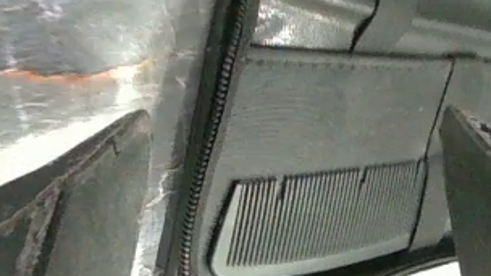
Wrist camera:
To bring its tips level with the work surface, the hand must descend 3 centimetres.
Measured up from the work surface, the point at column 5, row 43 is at 0 centimetres.
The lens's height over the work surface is 14 centimetres.
